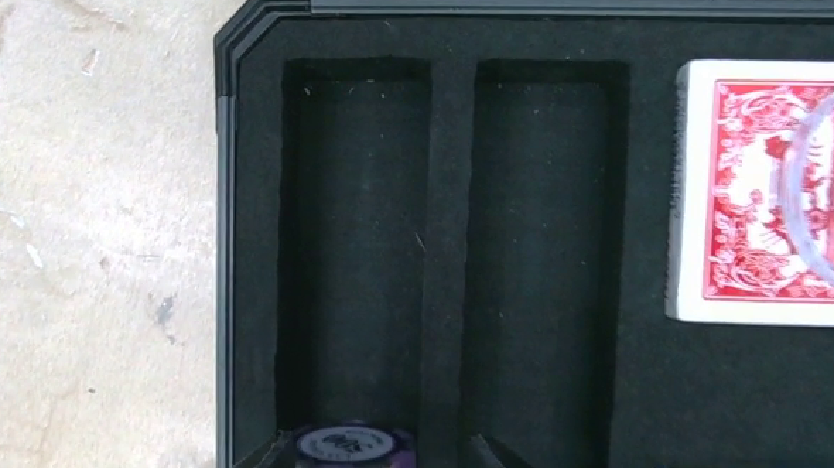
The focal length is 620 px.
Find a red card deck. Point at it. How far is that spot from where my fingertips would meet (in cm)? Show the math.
Where the fingertips would meet: at (381, 443), depth ~ 14.6 cm
Red card deck: at (742, 214), depth ~ 15.2 cm
Ahead = object depth - fingertip depth = 15.2 - 14.6 = 0.6 cm
Right of the fingertips ~ 9.0 cm
Down from the fingertips ~ -5.5 cm
Total distance = sqrt(ahead**2 + right**2 + down**2) = sqrt(0.6**2 + 9.0**2 + (-5.5)**2) = 10.6 cm
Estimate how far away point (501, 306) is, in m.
0.19
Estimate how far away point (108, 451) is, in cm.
23.1
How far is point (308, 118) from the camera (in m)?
0.18
